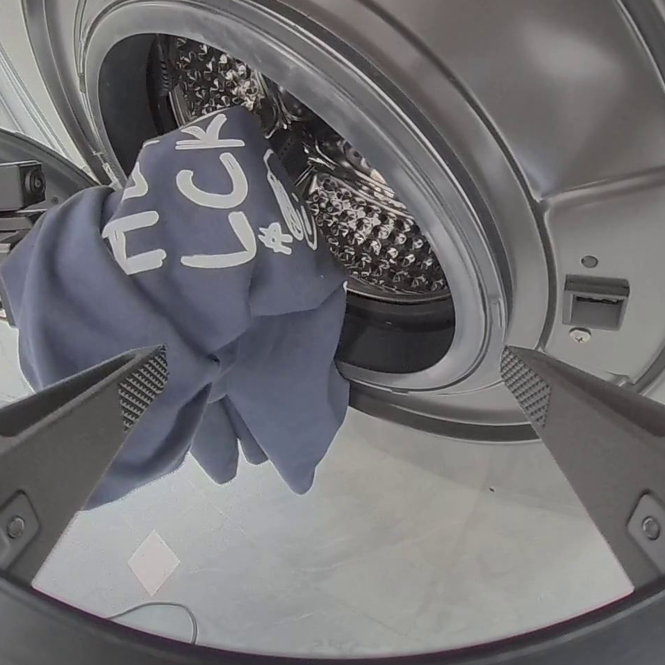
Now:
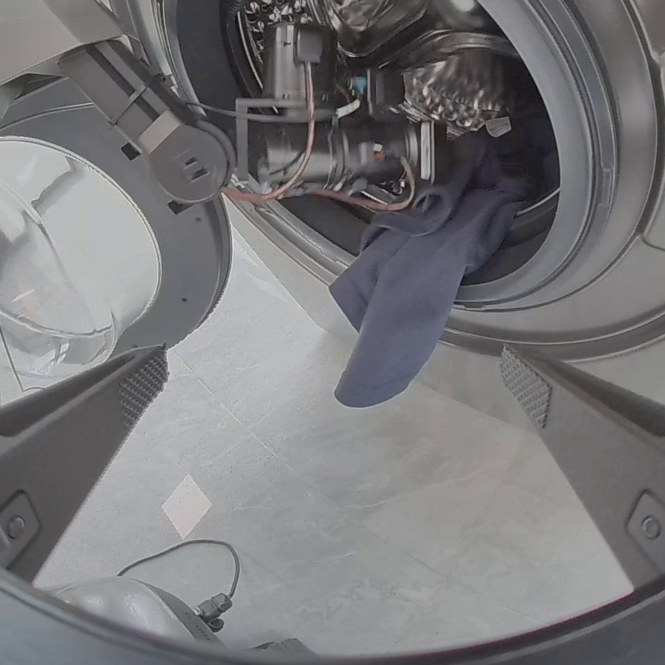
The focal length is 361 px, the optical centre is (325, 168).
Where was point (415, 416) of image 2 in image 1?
[367, 478]
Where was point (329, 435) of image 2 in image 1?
[281, 498]
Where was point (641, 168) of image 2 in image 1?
[533, 298]
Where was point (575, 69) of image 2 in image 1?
[454, 212]
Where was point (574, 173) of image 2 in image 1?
[465, 300]
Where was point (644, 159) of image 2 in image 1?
[535, 291]
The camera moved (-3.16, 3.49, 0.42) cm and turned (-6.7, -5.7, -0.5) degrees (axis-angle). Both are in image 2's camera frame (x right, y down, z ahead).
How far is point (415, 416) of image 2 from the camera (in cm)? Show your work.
Match in image 1: (367, 478)
Lens distortion: too large to triangulate
Estimated depth: about 46.3 cm
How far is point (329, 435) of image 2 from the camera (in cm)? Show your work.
Match in image 1: (281, 498)
Lens distortion: too large to triangulate
Estimated depth: about 49.2 cm
